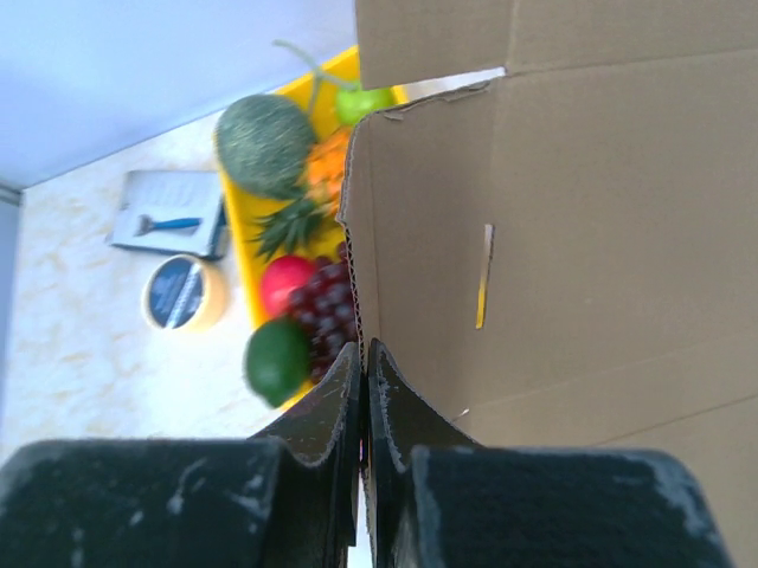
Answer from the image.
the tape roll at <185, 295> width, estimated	11.4 cm
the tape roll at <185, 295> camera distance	58.4 cm
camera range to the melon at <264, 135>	49.6 cm
